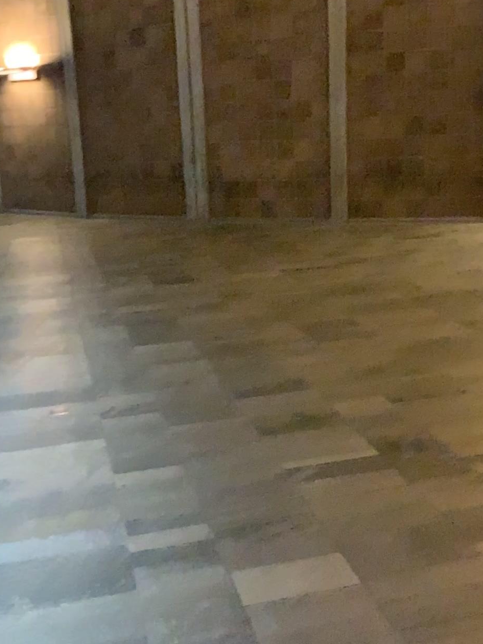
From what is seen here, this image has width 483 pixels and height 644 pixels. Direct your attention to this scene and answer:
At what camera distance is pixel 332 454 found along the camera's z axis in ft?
12.0

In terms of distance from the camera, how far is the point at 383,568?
278 cm

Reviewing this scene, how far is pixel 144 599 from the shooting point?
267 centimetres

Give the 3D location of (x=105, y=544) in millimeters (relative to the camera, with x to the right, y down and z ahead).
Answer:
(-483, 788, 3007)

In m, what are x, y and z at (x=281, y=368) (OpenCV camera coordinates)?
(0.23, 0.26, 4.73)

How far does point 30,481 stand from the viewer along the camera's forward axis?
3.52m

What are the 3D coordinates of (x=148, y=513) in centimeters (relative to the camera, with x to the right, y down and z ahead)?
(-35, 72, 321)

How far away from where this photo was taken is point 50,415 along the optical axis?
4.21 metres

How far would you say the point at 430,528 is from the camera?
9.86 feet

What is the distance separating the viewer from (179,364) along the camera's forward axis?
191 inches

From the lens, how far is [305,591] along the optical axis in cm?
267

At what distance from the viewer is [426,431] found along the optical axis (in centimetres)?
385
